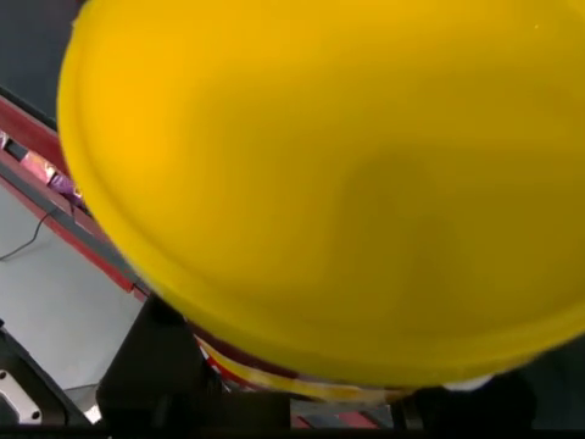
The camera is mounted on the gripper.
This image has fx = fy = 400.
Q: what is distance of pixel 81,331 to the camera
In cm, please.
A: 121.3 centimetres
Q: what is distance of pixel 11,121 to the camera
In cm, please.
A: 37.9 centimetres
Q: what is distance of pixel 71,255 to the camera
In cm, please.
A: 132.1 centimetres
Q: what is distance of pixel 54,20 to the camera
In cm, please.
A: 44.1 centimetres
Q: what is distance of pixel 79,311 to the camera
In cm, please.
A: 123.9 centimetres
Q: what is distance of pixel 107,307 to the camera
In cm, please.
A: 123.0 centimetres
